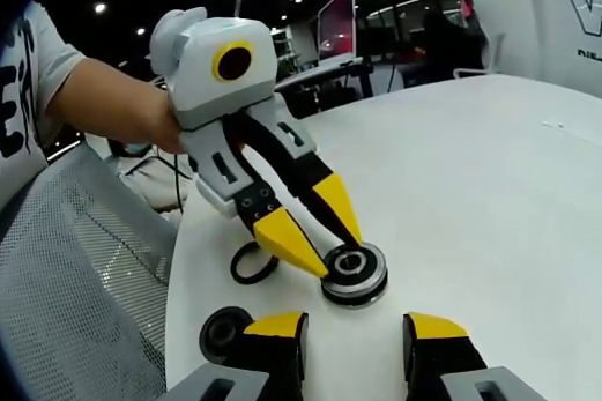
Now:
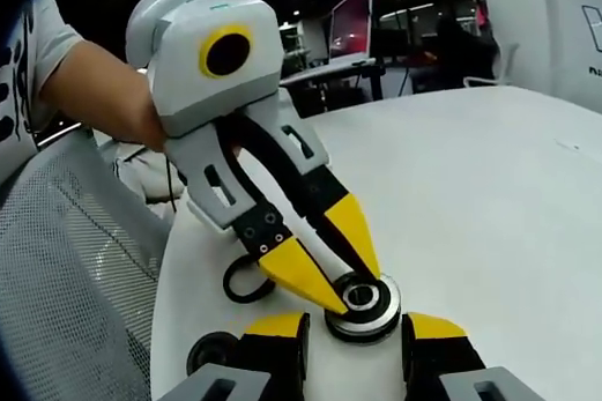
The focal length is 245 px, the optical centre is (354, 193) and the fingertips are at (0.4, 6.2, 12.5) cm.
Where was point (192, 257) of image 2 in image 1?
[202, 245]
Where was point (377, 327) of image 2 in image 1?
[365, 288]
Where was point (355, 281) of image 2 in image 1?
[345, 251]
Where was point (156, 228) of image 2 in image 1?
[164, 230]
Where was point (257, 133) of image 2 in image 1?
[257, 128]
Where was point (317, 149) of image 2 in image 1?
[306, 139]
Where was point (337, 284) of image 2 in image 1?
[330, 256]
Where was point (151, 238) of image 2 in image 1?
[160, 241]
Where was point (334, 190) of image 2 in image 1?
[321, 171]
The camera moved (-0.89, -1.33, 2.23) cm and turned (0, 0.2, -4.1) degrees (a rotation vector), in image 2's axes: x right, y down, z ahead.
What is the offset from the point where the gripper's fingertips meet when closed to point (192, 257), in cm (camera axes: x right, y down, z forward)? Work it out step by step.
In image 1: (202, 245)
Lens distortion: too large to triangulate
Estimated depth ≈ 18.9 cm
Right of the camera ≈ -15.3 cm
Down from the camera ≈ 6.0 cm
Offset = (right, down, depth) - fingertips = (-15.3, 6.0, 18.9) - (0.4, 6.2, 12.5) = (-15.7, -0.2, 6.4) cm
Between the fingers? no
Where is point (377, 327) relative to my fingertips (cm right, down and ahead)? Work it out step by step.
In image 1: (365, 288)
Lens distortion: too large to triangulate
Estimated depth ≈ 10.7 cm
Right of the camera ≈ 1.1 cm
Down from the camera ≈ 6.5 cm
Offset = (right, down, depth) - fingertips = (1.1, 6.5, 10.7) - (0.4, 6.2, 12.5) = (0.7, 0.3, -1.8) cm
Between the fingers? yes
